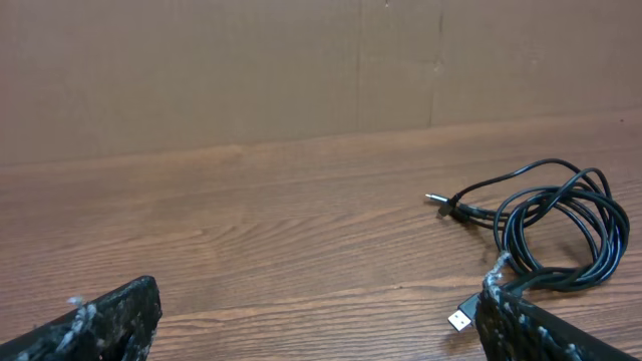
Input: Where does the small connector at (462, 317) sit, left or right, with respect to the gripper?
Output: Right
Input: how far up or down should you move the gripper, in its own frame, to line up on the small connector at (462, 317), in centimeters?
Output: 12.6 centimeters down
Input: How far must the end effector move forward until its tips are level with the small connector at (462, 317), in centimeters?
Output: Approx. 10.2 centimeters
